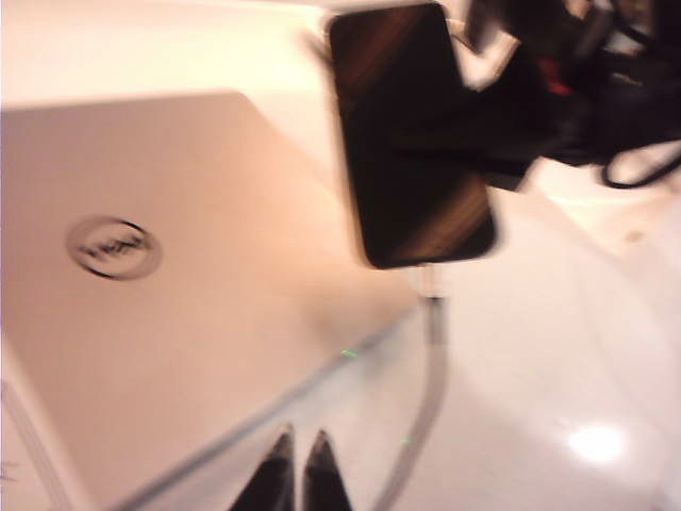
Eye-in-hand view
Which is closer: the spot at [192, 450], the spot at [480, 254]? Tell me briefly.
Answer: That's the spot at [192, 450].
How long would a straight line from the spot at [192, 450] to the phone near [410, 139] be? In centimetres, please. Tell me briefly.
Answer: Looks like 18.5 centimeters.
What's the camera depth reading for the phone near [410, 139]? In centimetres, please. Tell me briefly.
Answer: Close to 25.8 centimeters.
